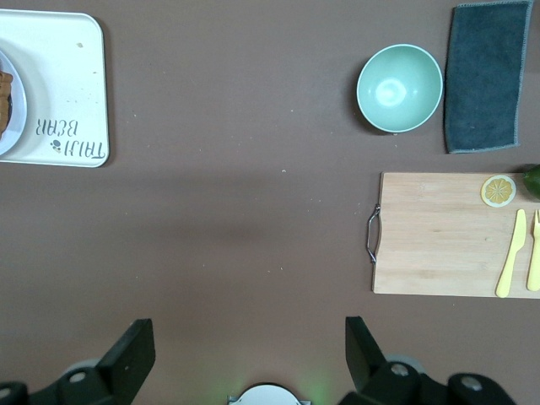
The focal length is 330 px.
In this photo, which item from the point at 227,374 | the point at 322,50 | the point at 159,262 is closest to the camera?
the point at 322,50

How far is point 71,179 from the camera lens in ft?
2.081

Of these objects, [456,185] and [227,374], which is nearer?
[456,185]

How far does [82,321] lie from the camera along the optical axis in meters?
0.705

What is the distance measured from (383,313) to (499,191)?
0.314 metres

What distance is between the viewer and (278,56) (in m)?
0.563

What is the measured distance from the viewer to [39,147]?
0.620m

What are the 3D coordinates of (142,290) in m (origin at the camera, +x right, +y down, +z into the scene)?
(-0.271, 0.181, 0.679)

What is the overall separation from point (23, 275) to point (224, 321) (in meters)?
0.442

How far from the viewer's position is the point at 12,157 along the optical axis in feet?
2.062

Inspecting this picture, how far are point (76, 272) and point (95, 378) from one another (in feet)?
2.239

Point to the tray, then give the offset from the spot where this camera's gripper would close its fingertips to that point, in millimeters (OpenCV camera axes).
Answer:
[58,83], offset (-381, -280, 431)

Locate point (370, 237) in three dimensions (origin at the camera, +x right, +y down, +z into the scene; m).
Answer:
(0.189, 0.064, 0.622)

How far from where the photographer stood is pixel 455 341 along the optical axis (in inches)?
25.89

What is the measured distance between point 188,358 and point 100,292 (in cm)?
23.5

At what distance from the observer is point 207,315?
682 millimetres

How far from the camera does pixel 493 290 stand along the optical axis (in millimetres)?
623

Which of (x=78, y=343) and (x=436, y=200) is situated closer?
(x=436, y=200)
